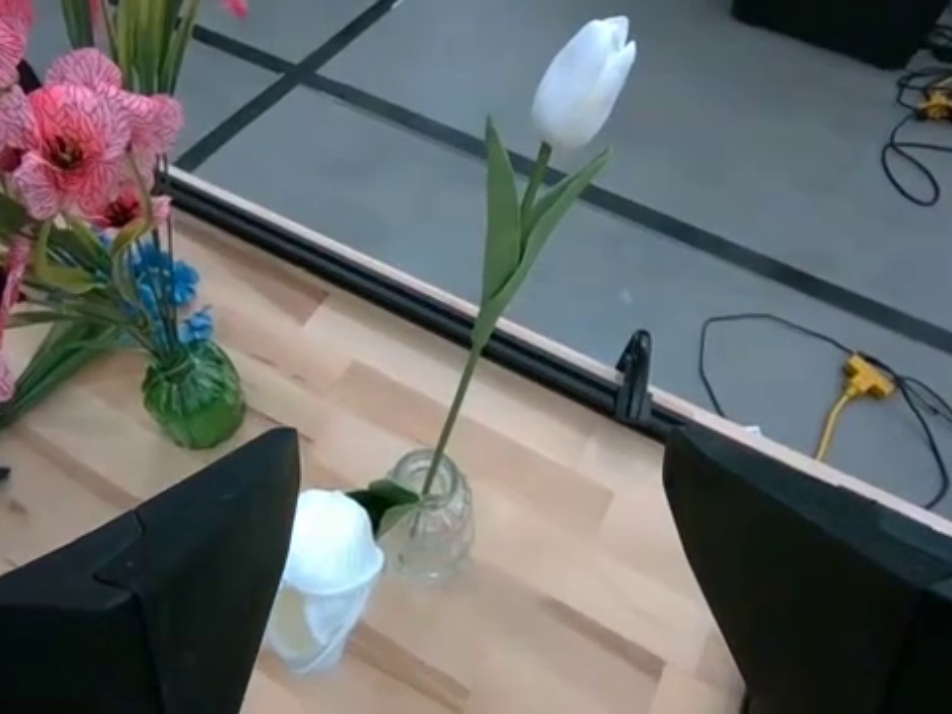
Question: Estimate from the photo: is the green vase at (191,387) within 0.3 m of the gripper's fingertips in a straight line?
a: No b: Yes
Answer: a

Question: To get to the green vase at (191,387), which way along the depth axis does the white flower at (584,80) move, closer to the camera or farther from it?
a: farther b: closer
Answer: a

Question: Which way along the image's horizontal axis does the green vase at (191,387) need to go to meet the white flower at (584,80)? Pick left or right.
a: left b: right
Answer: b

